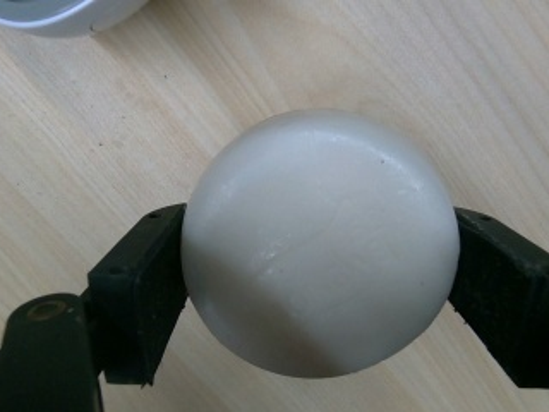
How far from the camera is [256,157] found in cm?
7.6

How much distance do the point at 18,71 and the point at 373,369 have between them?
0.713ft

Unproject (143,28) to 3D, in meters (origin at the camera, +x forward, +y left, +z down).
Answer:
(0.160, 0.056, -0.076)

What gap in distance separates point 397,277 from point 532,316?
25mm

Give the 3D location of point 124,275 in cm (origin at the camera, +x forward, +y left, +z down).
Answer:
(6.6, 2.7, 1.2)

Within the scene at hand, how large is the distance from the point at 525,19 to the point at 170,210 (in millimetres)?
166

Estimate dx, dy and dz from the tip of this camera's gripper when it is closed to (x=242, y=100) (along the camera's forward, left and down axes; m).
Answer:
(0.052, 0.025, -0.053)

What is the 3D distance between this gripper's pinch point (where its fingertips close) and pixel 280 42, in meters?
0.09

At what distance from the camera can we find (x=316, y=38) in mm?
158

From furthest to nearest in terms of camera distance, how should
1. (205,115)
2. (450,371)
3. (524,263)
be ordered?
(450,371) → (205,115) → (524,263)

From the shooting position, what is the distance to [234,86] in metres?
0.16

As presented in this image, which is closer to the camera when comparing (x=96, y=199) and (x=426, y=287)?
(x=426, y=287)

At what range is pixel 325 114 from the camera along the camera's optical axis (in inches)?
3.14

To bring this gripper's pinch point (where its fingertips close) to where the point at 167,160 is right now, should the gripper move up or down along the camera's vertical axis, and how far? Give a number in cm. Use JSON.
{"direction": "up", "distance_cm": 2.7}

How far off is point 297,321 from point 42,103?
156 mm

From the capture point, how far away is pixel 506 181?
168 mm

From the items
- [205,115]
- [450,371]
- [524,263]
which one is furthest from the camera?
[450,371]

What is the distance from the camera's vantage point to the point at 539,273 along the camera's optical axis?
2.59 inches

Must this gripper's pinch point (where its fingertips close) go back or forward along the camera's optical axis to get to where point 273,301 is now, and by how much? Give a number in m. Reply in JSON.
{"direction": "back", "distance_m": 0.032}

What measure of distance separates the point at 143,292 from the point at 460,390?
7.36 inches

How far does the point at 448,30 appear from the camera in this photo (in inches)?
6.15

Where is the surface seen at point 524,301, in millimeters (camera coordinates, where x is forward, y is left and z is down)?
(68, -46, 18)

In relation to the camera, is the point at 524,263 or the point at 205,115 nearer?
the point at 524,263

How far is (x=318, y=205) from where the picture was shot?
0.08 meters

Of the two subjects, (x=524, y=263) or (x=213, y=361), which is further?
(x=213, y=361)

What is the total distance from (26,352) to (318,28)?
0.15m

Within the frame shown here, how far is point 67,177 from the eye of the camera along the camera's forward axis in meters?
0.17
